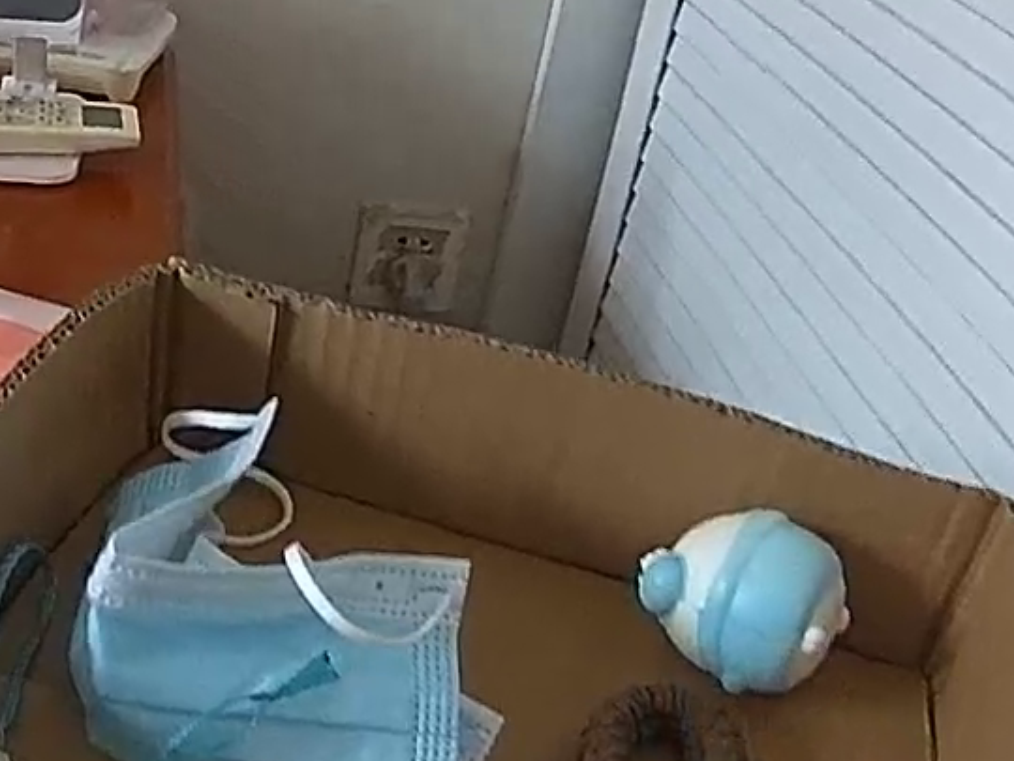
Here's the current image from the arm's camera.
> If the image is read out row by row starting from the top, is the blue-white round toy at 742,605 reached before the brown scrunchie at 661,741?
yes
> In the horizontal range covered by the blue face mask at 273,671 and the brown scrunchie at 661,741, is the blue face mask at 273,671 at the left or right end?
left
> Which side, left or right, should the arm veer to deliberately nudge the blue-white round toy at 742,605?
right
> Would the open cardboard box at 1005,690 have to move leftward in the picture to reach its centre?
yes
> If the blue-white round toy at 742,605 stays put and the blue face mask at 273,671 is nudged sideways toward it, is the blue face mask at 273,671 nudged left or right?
right
